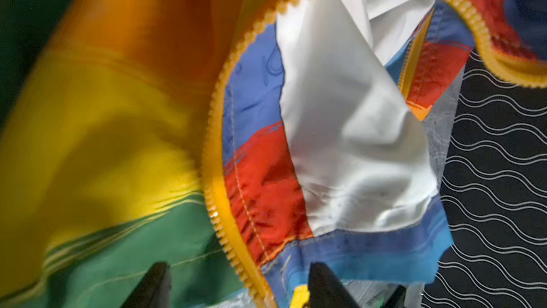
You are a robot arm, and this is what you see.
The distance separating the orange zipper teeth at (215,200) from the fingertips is 0.03m.
